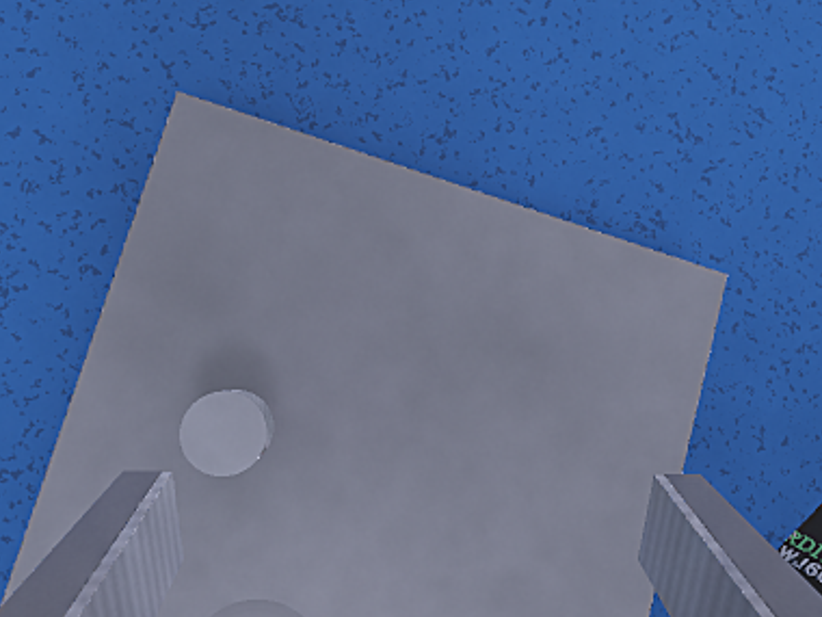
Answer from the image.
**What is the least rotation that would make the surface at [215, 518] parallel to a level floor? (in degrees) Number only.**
0

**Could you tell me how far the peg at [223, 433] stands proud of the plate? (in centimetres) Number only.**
2

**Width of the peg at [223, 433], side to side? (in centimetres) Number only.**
2

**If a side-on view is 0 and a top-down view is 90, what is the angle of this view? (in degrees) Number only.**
79

